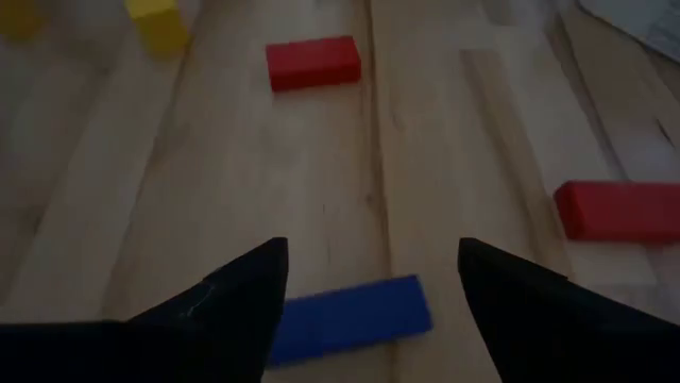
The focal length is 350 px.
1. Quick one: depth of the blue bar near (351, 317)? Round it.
15 cm.
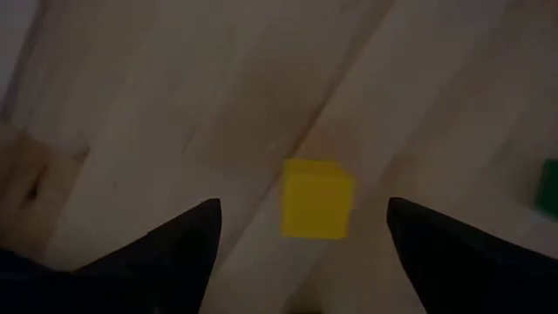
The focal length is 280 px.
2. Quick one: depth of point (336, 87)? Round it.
14 cm.
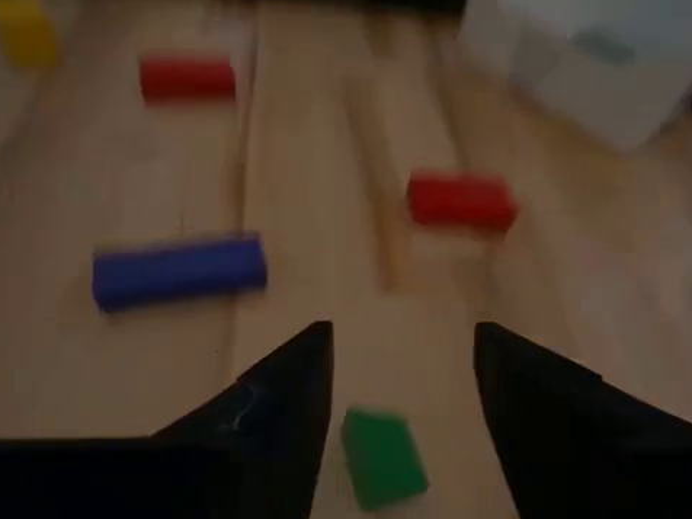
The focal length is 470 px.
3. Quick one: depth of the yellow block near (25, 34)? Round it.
32 cm.
